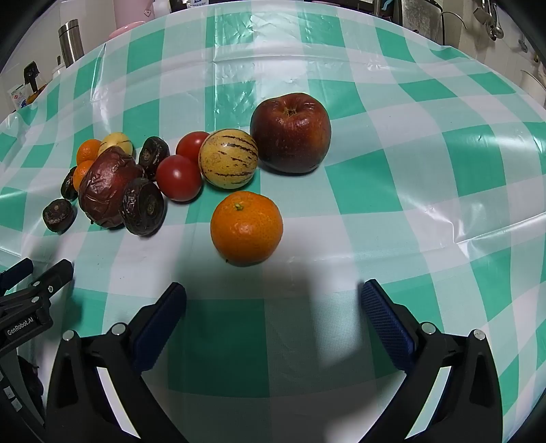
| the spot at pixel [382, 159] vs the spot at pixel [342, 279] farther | spot at pixel [382, 159] |
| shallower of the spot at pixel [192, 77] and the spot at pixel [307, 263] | spot at pixel [307, 263] |
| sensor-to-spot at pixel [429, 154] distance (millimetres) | 127 |
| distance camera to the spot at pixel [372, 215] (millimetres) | 143 |
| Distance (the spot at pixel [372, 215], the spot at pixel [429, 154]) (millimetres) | 74 |
